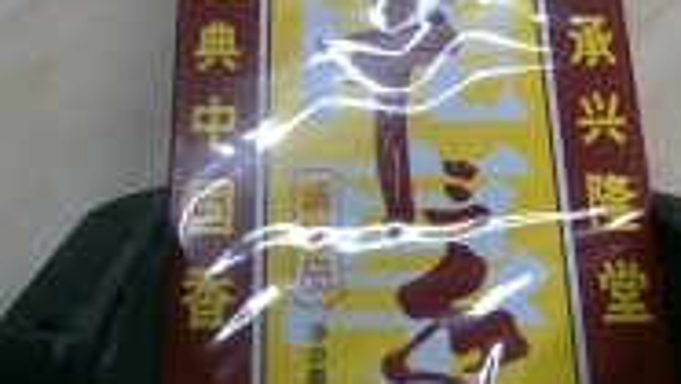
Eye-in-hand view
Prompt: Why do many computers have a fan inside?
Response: A fan moves air through the computer to keep its parts from overheating.

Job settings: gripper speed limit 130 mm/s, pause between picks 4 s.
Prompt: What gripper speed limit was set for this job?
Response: The gripper speed limit is 130 mm/s.

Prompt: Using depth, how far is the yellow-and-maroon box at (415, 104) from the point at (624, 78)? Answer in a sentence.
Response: The direct distance between the yellow-and-maroon box at (415, 104) and the point at (624, 78) works out to 0.024 metres.

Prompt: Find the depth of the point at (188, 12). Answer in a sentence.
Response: The point at (188, 12) lies at roughly 0.093 metres from the camera.

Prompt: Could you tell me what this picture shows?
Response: A shiny, plastic-wrapped yellow and maroon package with Chinese characters sits between dark gripper parts, with a pale surface behind it.

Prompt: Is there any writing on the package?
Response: Yes, there is.

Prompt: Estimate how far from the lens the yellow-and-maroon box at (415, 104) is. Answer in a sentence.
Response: Relative to the camera, the yellow-and-maroon box at (415, 104) sits at a depth of 0.088 metres.

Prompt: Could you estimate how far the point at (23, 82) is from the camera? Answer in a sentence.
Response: As far as I can tell, the point at (23, 82) is 0.131 metres from the camera.

